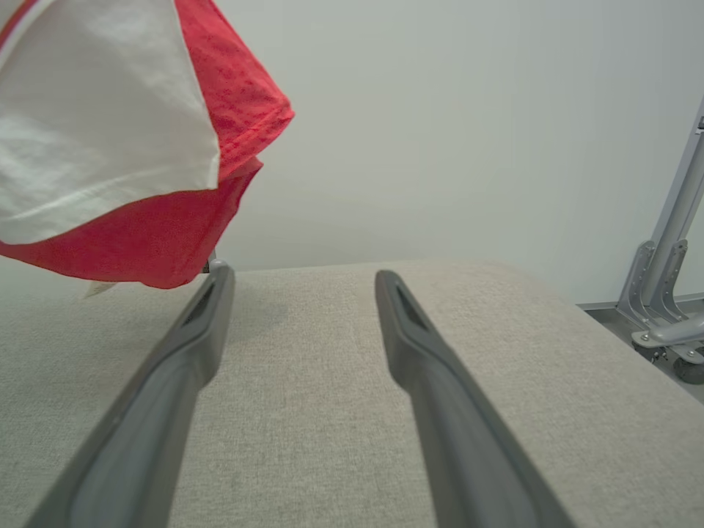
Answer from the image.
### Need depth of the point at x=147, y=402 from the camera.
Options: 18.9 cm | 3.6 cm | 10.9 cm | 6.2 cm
6.2 cm

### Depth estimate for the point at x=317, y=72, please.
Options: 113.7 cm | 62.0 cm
62.0 cm

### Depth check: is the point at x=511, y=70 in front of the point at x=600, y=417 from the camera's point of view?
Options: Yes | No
No

